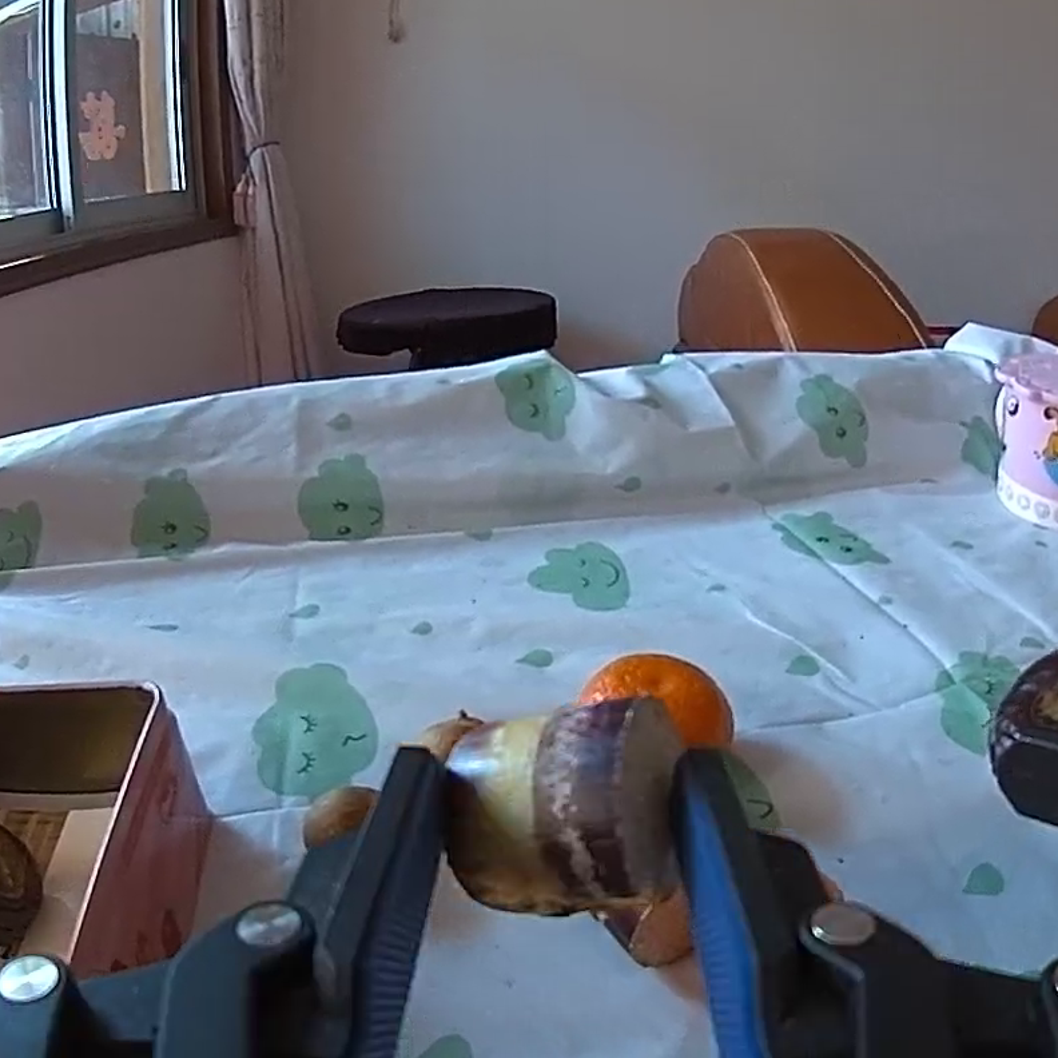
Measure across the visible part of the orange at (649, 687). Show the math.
Physical size ~ 4.2 cm
Endpoints: (600, 669), (732, 720)
Size in pixels = sqrt((732 - 600)**2 + (720 - 669)**2) = 142 px
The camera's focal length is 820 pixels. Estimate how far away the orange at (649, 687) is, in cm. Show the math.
Depth = focal length * physical size / size in pixels = 820 * 4.2 / 142 = 24.3 cm
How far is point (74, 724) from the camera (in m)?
0.21
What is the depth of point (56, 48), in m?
1.27
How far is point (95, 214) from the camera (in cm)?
154.9
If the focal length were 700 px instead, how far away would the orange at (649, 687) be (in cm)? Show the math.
Depth = focal length * physical size / size in pixels = 700 * 4.2 / 142 = 20.7 cm
